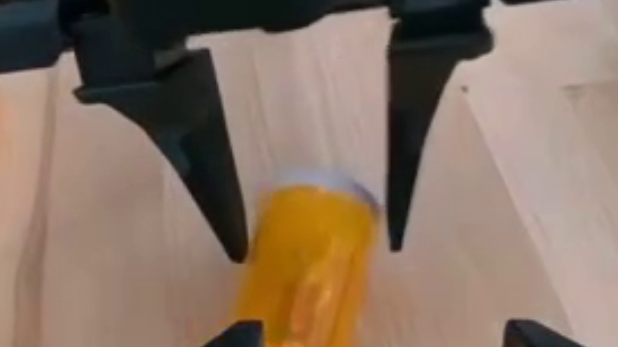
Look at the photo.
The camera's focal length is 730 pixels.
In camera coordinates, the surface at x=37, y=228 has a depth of 0.288 m.
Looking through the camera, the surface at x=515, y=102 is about 0.337 m away.
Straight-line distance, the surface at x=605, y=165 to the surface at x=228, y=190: 0.166 m.
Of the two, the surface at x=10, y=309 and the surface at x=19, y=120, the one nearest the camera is the surface at x=10, y=309.
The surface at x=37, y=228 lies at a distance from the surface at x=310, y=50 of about 0.155 m.
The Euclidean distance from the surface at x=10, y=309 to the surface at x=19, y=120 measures 0.103 m.
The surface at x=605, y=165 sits 0.310 m from the camera.
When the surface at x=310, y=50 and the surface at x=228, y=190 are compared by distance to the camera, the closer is the surface at x=228, y=190.
